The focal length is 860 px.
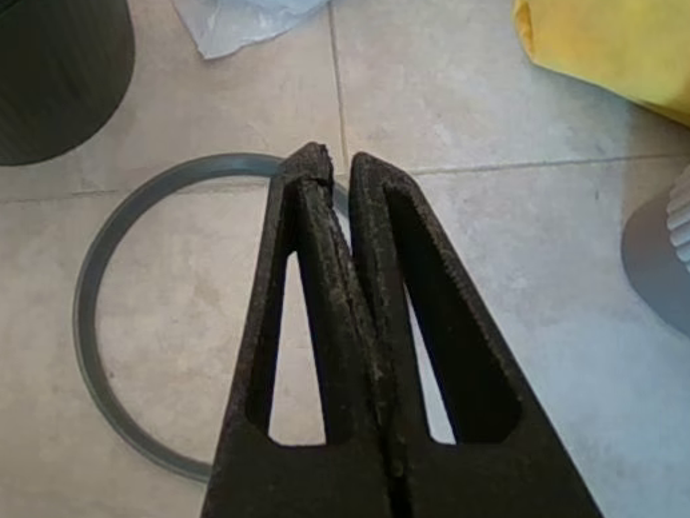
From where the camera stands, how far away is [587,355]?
0.677m

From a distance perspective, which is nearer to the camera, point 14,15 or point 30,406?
point 14,15

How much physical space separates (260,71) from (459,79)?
0.164 metres

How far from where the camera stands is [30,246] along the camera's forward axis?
653 millimetres

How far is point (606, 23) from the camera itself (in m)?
0.627

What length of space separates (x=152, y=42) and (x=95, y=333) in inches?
9.64

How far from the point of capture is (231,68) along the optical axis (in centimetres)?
69.5

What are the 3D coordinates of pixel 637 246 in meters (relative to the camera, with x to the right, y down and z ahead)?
(0.218, -0.011, 0.664)

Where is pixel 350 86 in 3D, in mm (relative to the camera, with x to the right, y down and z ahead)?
(2, -143, 700)

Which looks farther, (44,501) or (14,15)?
(44,501)

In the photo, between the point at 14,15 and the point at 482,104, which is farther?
the point at 482,104

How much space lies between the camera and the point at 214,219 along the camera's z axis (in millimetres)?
669

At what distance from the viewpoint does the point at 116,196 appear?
0.666 m

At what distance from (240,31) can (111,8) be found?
0.549 ft

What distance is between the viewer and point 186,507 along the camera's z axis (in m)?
0.630

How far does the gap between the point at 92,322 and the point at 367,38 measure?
1.052 ft

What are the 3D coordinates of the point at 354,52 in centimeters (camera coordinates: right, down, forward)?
(0.6, -17.2, 70.5)

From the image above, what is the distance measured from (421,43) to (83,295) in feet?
1.123

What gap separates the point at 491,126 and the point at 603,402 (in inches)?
9.14

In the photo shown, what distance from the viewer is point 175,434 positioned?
633 mm

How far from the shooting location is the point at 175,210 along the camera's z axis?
66.7cm
